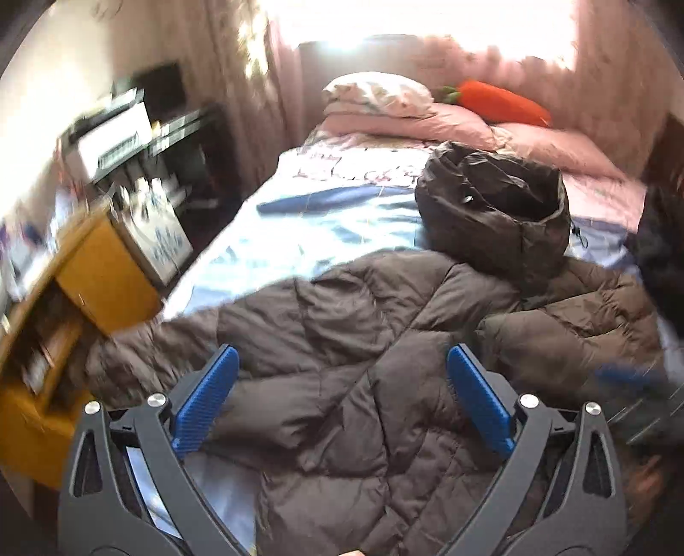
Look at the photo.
Which one is more distant from the lens: the large brown puffer jacket at pixel [355, 355] or the orange carrot-shaped cushion at pixel [500, 101]?

orange carrot-shaped cushion

Of pixel [478, 413] and pixel [515, 192], which is a longer way from the camera?

pixel [515, 192]

Which is further off, pixel [406, 456] or pixel [213, 274]?

pixel [213, 274]

Work out which of pixel [275, 293] and pixel [286, 402] is closer to the camera.

pixel [286, 402]

How far is it from the orange carrot-shaped cushion at pixel [500, 101] over to the large brown puffer jacket at pixel [355, 355], in m? Leave out the unit.

1.173

Estimate the camera's range to pixel [317, 323]. (Unit: m) Leave out the unit.

0.291

Distance from pixel [515, 192] to pixel [317, 323], in m? Leave out the unit.

0.392

